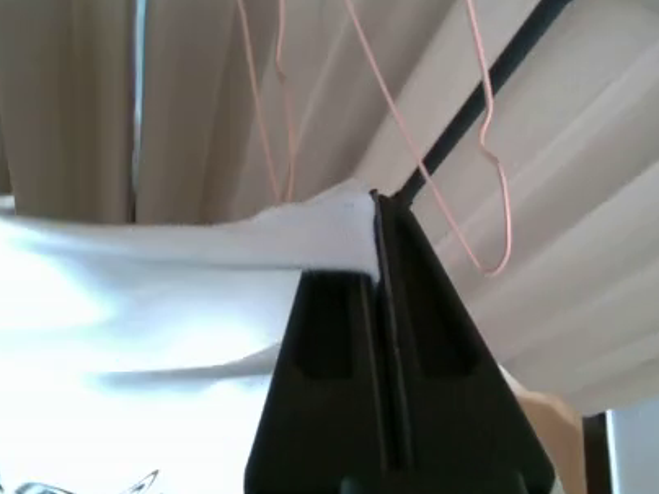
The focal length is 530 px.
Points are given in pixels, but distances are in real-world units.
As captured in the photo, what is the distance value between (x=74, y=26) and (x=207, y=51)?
23.4cm

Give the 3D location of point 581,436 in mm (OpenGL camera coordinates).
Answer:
(746, -560, -1582)

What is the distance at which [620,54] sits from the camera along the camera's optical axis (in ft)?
2.170

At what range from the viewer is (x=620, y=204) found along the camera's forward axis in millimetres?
866

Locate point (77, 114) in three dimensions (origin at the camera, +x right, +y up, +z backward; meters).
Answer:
(-0.486, 0.255, -1.013)

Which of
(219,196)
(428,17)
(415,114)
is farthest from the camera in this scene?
(219,196)

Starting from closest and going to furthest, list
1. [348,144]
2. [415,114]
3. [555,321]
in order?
[415,114], [348,144], [555,321]

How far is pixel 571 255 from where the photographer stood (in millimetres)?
1006

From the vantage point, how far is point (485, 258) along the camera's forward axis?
1098 mm

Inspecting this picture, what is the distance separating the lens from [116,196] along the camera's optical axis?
109.8cm

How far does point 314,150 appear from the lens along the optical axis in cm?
97.1

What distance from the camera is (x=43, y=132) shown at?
1024 millimetres

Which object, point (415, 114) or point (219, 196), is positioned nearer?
point (415, 114)

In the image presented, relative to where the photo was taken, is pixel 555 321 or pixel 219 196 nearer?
pixel 219 196

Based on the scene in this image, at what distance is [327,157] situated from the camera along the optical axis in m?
0.959

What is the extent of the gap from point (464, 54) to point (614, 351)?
0.943 m

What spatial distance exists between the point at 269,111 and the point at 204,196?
0.354 m

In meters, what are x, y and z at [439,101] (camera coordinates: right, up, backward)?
(0.159, 0.210, -0.765)

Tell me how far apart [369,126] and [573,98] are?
297 millimetres

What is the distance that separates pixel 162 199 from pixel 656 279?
3.275 feet

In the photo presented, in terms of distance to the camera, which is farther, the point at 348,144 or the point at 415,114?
the point at 348,144

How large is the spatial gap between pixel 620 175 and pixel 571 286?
0.339m

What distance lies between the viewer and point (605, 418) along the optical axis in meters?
1.523
